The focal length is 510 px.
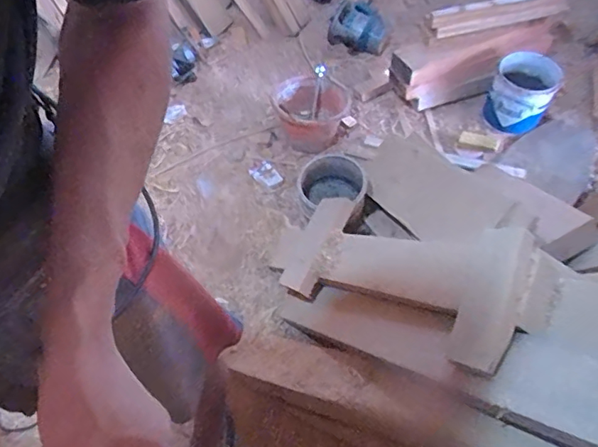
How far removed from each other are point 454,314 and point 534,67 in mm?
1000

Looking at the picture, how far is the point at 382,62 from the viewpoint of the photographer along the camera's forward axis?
5.926 feet

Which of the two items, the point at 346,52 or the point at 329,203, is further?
the point at 346,52

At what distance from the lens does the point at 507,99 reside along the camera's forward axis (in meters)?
1.529

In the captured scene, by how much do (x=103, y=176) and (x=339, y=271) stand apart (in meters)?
0.829

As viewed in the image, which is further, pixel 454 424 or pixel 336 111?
pixel 336 111

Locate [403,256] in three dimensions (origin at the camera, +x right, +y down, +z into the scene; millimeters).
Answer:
(208, 66, 1033)

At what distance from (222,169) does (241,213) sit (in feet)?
0.593

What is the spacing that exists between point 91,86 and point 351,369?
0.789m

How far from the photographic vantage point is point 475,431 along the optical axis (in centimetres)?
78.0

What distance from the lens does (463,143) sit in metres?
1.593

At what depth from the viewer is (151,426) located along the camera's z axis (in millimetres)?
335

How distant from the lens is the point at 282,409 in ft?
3.676

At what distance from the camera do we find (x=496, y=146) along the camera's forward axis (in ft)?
5.064

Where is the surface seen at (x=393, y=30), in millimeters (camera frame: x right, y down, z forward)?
(362, -741, 1982)

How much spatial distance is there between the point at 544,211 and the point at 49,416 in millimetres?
1111

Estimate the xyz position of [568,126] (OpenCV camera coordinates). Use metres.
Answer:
(0.798, -0.288, 1.564)

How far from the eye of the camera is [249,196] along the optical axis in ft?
5.046

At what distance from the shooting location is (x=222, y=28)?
1.943 meters

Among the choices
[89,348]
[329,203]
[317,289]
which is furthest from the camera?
[329,203]

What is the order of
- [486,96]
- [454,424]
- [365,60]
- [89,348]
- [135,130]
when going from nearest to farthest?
[89,348] < [135,130] < [454,424] < [486,96] < [365,60]

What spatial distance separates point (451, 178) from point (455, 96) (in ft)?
1.585

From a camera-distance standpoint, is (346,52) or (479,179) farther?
(346,52)
